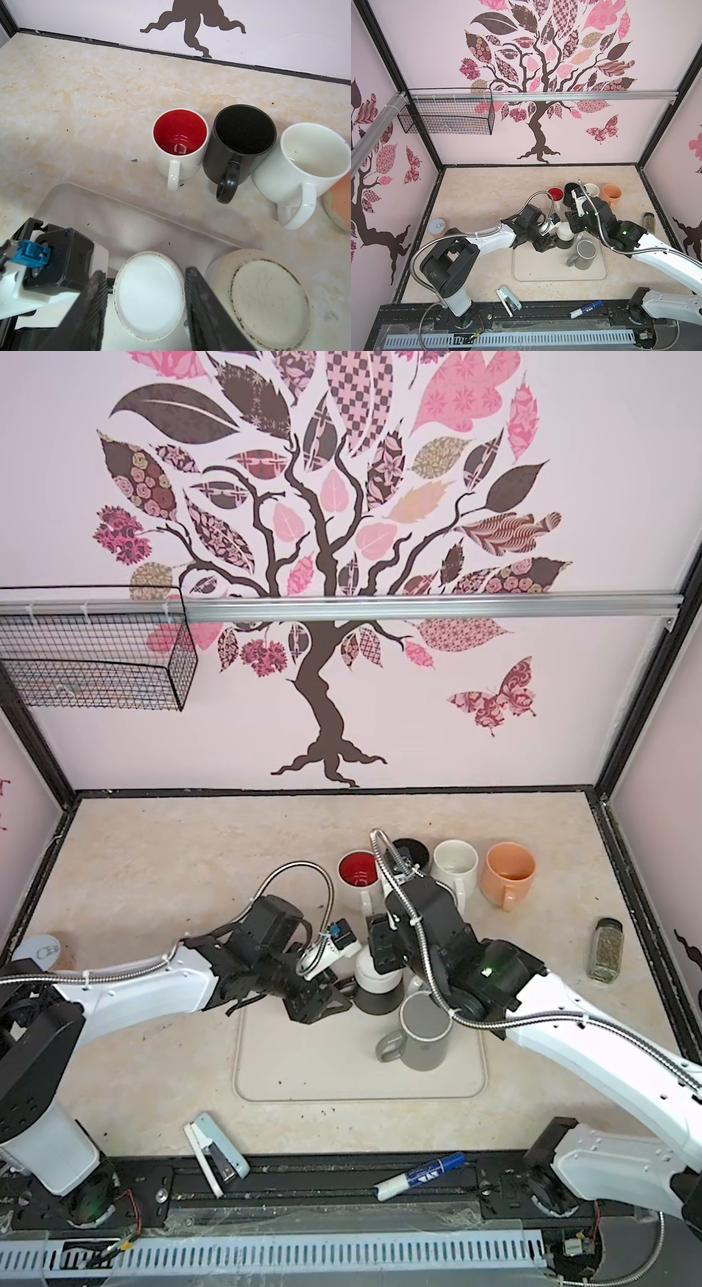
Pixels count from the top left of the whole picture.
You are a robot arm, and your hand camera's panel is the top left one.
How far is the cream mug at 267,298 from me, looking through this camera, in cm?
About 20.0 cm.
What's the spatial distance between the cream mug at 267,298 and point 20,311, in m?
About 0.201 m.
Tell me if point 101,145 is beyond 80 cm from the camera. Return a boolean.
False
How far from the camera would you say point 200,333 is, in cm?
About 7.7 cm.
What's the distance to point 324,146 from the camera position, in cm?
About 31.1 cm.
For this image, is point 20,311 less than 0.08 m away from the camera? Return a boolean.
False
